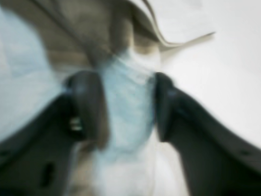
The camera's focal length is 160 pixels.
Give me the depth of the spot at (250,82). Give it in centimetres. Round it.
15 centimeters.
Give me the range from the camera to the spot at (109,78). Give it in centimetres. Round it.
11 centimeters.
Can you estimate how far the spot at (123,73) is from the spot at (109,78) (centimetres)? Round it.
1 centimeter.
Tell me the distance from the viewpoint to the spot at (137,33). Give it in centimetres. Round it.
11 centimeters.
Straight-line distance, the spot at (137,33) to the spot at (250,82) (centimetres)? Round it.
11 centimeters.
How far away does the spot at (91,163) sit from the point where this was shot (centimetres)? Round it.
11 centimeters.
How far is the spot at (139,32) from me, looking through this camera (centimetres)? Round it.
11 centimeters.
